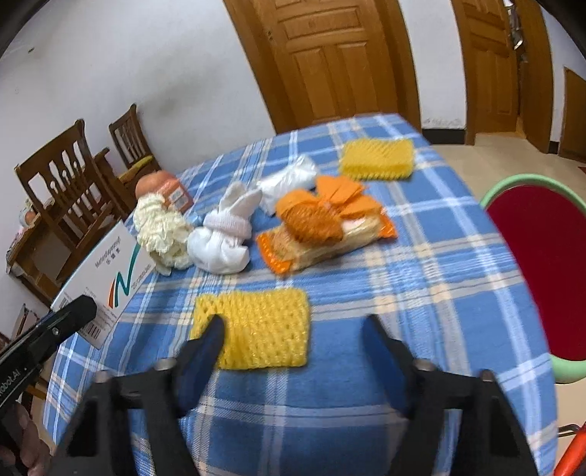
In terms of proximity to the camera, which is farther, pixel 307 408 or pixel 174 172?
pixel 174 172

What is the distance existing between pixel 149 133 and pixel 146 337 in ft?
6.39

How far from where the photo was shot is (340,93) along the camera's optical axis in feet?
4.65

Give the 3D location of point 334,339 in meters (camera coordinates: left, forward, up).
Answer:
(-0.025, 0.128, -0.059)

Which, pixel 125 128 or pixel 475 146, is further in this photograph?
pixel 125 128

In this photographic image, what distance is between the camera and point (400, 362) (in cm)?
7.0

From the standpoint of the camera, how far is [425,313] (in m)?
0.12

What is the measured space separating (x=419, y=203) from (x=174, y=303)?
0.770 feet

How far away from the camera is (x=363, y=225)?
0.16 meters

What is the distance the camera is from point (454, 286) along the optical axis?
4.88 inches

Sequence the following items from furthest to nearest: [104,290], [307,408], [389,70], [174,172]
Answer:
1. [174,172]
2. [389,70]
3. [104,290]
4. [307,408]

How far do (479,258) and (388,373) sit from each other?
11.8 centimetres

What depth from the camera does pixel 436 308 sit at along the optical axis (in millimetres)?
119

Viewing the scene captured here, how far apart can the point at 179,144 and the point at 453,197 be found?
1.89m

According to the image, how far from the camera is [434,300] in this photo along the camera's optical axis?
0.404 feet

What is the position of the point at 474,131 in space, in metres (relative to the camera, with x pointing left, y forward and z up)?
(-1.252, 1.157, 0.777)

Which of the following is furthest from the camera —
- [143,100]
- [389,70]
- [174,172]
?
[174,172]

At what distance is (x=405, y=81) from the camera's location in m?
1.08

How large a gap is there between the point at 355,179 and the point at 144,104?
1905mm

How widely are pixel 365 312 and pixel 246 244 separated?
0.12m

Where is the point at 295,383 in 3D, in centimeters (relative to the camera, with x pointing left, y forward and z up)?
(-0.2, 11.5, -8.2)

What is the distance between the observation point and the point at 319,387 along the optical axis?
0.11m
